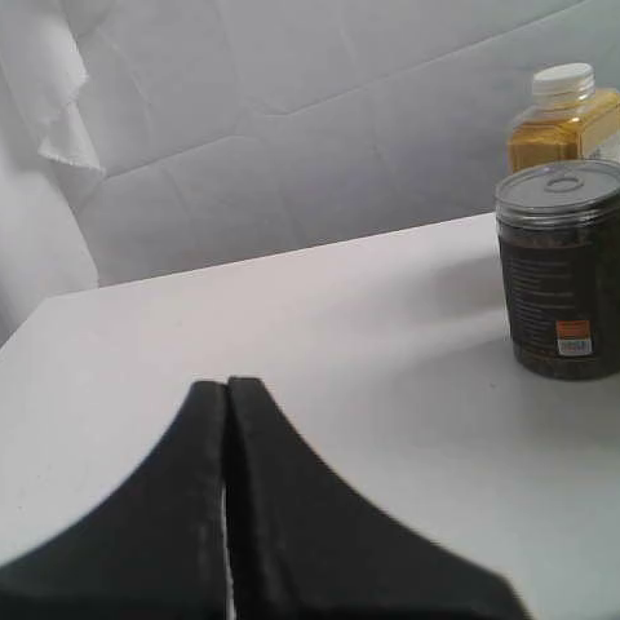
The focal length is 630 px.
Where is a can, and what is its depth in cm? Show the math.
Pixel: (566, 273)
Edge pixels: (562, 161), (570, 380)
Size in the image = √((570 - 562)² + (380 - 161)²) = 219 px
True size ≈ 13.3 cm
Depth = focal length · true size / size in the image = 630 · 13.3 / 219 = 38.3 cm
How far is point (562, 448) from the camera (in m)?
0.353
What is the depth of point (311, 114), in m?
0.763
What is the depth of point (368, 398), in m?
0.436
